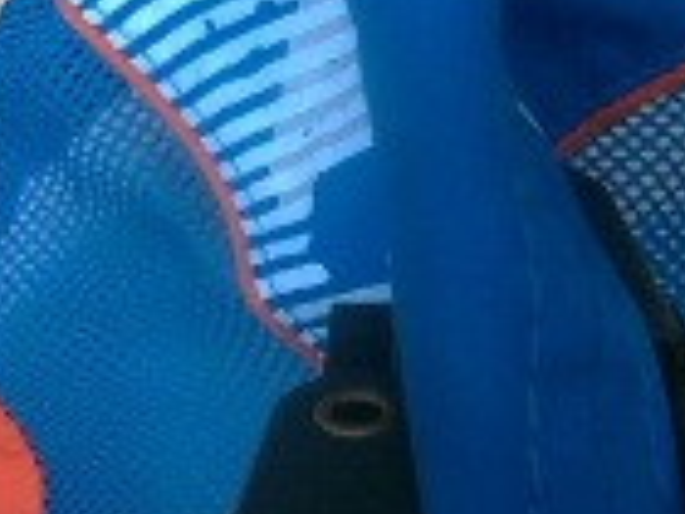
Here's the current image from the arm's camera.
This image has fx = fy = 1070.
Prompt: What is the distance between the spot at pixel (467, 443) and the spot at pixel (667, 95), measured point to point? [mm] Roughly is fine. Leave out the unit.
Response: 69

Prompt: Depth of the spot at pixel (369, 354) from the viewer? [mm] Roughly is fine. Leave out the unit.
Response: 88

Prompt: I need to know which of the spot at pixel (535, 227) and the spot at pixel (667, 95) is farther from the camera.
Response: spot at pixel (667, 95)

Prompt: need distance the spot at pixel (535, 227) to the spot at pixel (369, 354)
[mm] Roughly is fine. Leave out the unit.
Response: 18

